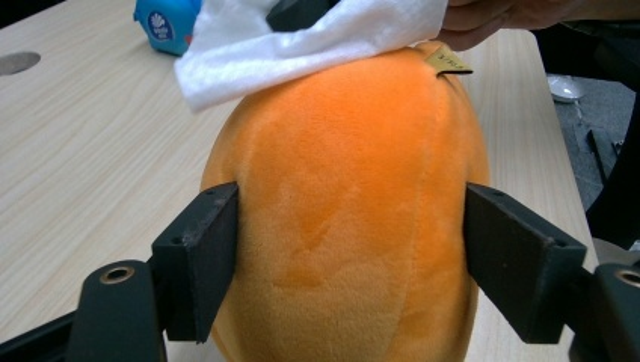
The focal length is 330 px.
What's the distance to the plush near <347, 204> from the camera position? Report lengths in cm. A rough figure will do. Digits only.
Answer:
7
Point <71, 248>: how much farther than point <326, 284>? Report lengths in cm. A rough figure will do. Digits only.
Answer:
12
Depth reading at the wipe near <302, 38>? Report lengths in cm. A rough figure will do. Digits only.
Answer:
10
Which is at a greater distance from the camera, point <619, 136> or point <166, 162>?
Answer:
point <619, 136>
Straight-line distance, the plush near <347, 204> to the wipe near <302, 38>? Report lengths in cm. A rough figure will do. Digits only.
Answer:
5
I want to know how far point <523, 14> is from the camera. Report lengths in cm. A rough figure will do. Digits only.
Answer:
18
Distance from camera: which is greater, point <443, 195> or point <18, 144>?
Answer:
point <18, 144>
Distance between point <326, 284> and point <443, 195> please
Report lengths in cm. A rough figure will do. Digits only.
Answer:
4
